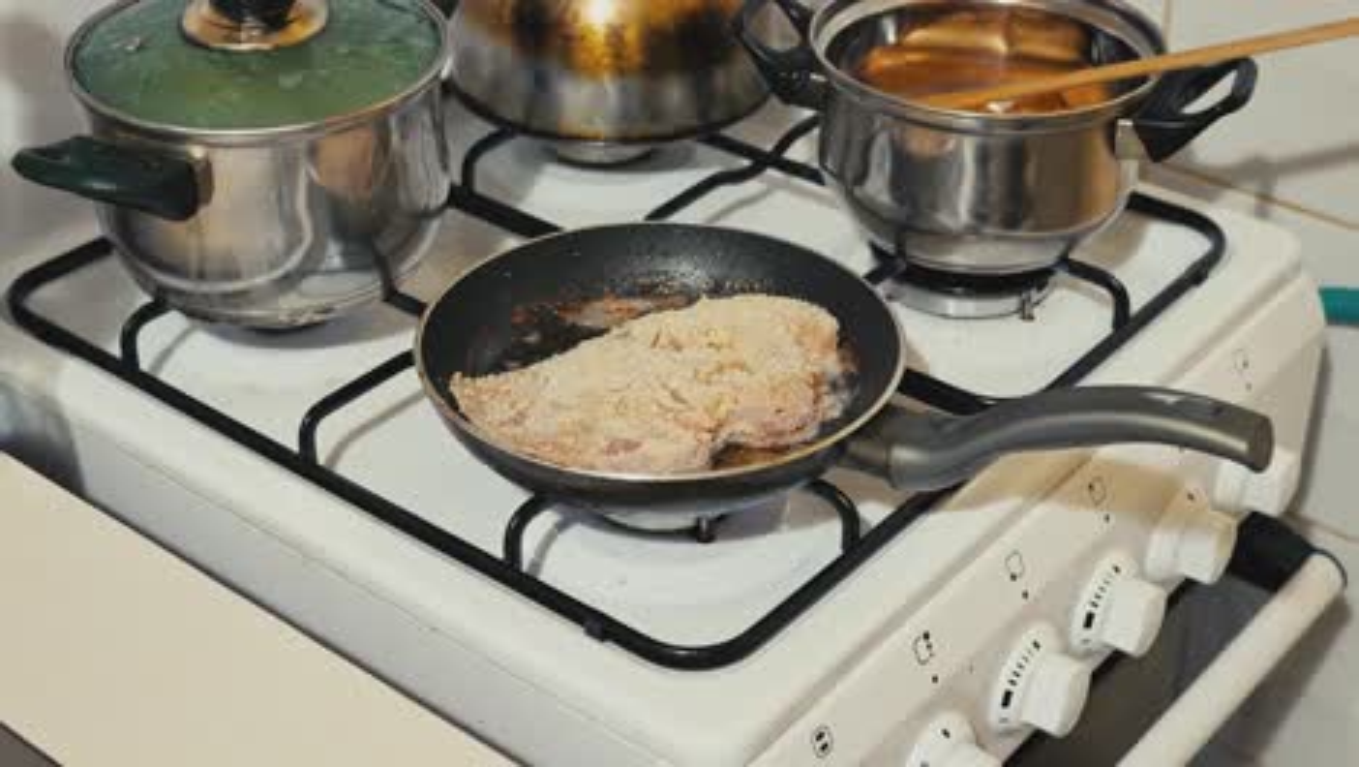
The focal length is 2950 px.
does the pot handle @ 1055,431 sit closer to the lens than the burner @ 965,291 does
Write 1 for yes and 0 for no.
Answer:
1
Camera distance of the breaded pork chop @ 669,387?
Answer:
1.28 m
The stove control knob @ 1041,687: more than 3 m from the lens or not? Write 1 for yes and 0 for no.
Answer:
0
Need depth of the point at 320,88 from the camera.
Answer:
1.32 m
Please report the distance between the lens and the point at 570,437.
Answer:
1.26 m
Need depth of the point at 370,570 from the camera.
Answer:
1.24 m
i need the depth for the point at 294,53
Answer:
1.34 m
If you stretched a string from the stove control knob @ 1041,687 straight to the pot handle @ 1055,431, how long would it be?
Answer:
0.14 m
